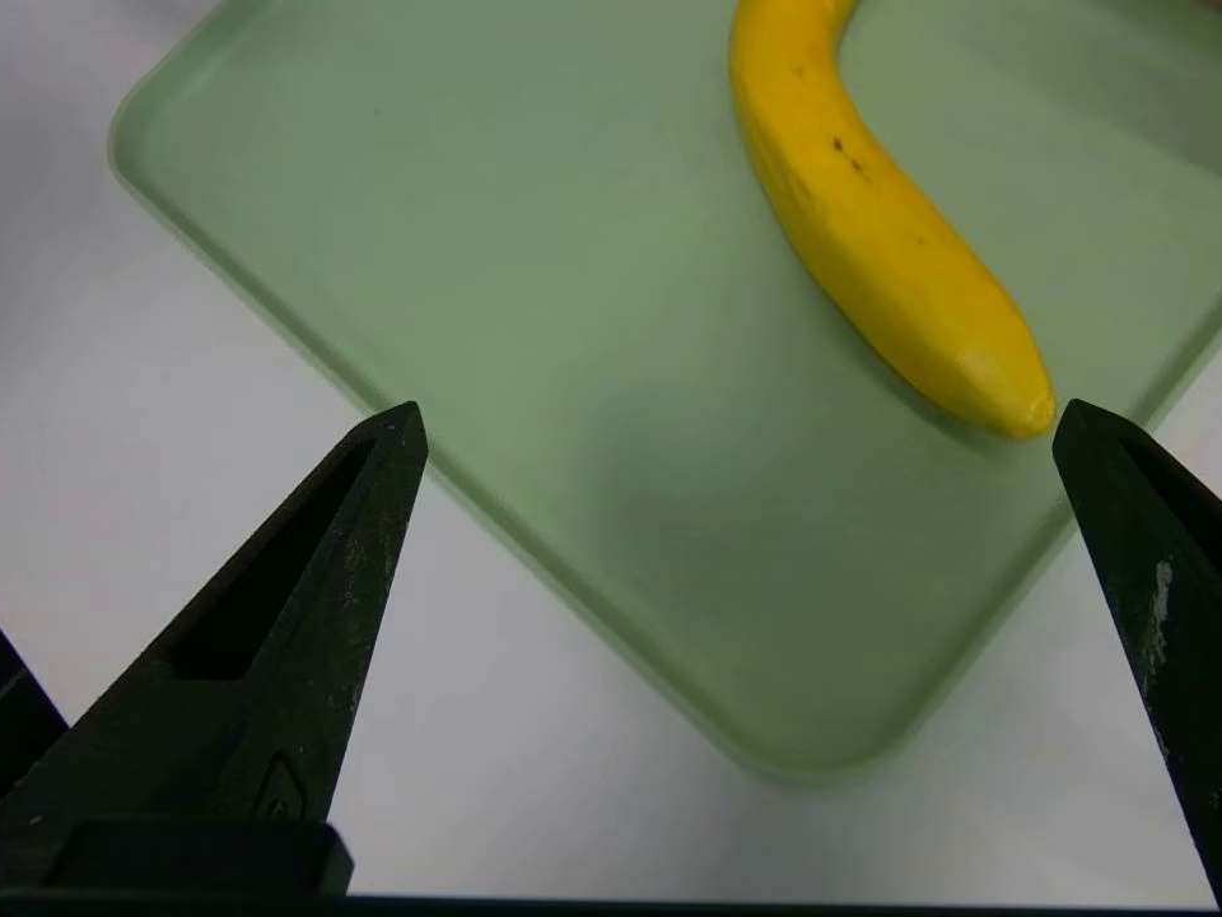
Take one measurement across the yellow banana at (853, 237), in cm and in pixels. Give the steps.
True span ≈ 3.9 cm
Edges: (803, 264), (927, 198)
Span in the image = √((927 − 803)² + (264 − 198)²) = 140 px
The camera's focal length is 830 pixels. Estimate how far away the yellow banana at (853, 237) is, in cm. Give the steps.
Depth = focal length × true span / span in the image = 830 × 3.9 / 140 = 23.1 cm
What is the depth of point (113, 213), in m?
0.337
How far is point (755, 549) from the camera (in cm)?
24.5
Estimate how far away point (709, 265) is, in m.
0.276
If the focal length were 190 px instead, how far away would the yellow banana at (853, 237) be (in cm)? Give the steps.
Depth = focal length × true span / span in the image = 190 × 3.9 / 140 = 5.3 cm
